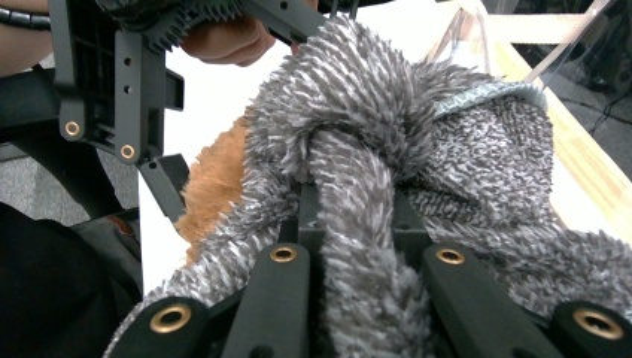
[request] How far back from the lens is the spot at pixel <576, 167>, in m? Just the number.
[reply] 0.399
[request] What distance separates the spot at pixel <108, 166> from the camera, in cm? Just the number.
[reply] 116.5
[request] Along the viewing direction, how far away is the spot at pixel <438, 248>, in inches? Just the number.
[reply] 2.9
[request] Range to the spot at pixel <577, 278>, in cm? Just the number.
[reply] 8.2
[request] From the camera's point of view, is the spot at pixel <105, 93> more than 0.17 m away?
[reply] No.
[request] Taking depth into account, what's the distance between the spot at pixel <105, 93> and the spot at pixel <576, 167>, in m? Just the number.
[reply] 0.490
